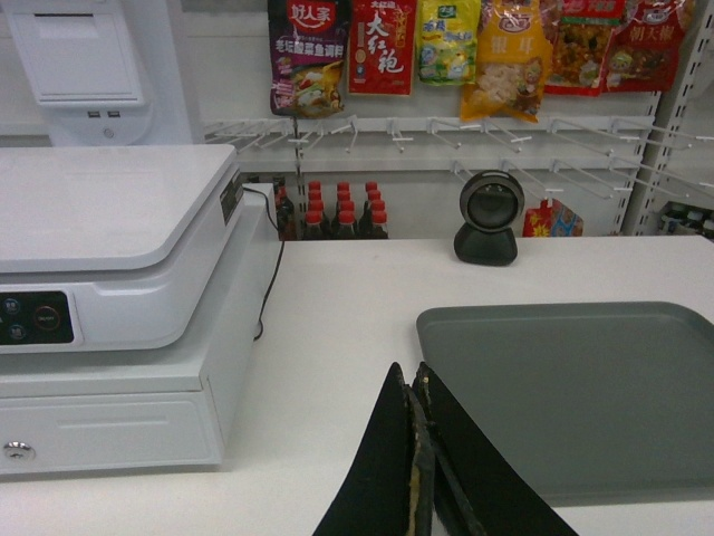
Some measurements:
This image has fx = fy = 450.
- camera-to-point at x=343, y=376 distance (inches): 18.2
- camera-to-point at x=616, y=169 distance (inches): 45.6
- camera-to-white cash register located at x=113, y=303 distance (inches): 11.3
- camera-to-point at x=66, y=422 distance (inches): 12.6
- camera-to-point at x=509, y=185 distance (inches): 24.8
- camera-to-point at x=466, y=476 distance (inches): 2.7
